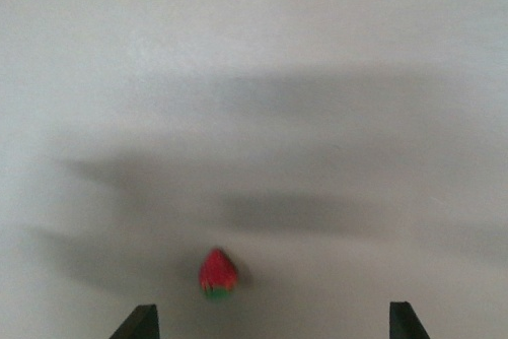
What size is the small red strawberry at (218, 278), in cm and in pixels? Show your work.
True size ≈ 3.5 cm
Endpoints: (205, 261), (230, 292)
Apparent size = √((230 − 205)² + (292 − 261)²) = 40 px
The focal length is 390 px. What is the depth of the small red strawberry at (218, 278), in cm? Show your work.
Depth = focal length × true size ÷ apparent size = 390 × 3.5 ÷ 40 = 34.1 cm
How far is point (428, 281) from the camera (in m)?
0.284
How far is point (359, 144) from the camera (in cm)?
27.8
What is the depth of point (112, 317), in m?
0.402
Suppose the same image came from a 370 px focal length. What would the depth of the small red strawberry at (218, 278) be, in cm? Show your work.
Depth = focal length × true size ÷ apparent size = 370 × 3.5 ÷ 40 = 32.4 cm
